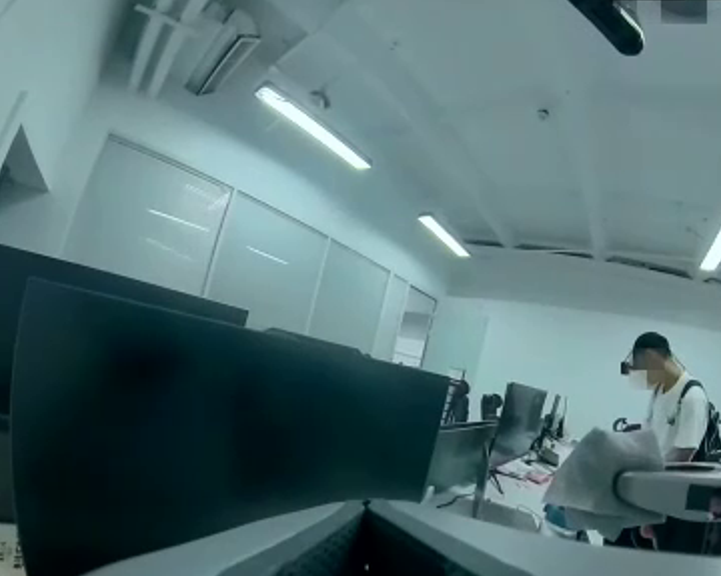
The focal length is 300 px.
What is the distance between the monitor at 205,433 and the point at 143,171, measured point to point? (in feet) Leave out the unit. 9.1
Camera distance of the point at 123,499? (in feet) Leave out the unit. 0.6
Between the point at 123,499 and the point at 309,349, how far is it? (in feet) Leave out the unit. 0.8
